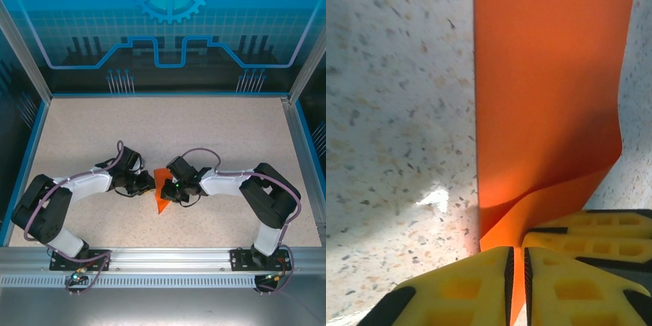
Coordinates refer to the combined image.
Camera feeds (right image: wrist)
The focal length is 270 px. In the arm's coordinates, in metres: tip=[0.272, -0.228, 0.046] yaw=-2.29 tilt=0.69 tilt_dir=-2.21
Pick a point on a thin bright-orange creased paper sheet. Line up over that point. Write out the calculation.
Thin bright-orange creased paper sheet: at (546, 98)
Going straight down, the gripper lands at: (467, 211)
Offset right in the picture ≈ 0.045 m
Offset up in the picture ≈ 0.045 m
Picture right, in the arm's axes = (cos(yaw), sin(yaw)) = (cos(-2.29), sin(-2.29)) = (-0.659, -0.752)
Picture up, in the arm's axes = (-sin(yaw), cos(yaw)) = (0.752, -0.659)
Move = offset right × picture right + offset up × picture up = 0.045 × (-0.659, -0.752) + 0.045 × (0.752, -0.659) = (0.004, -0.063) m
Goal = tip + move = (0.272, -0.228) + (0.004, -0.063) = (0.276, -0.291) m
Distance to move = √(0.004² + (-0.063)²) = 0.063 m
Lined up already (within 0.02 m)? 0.063 ≥ 0.02, so no
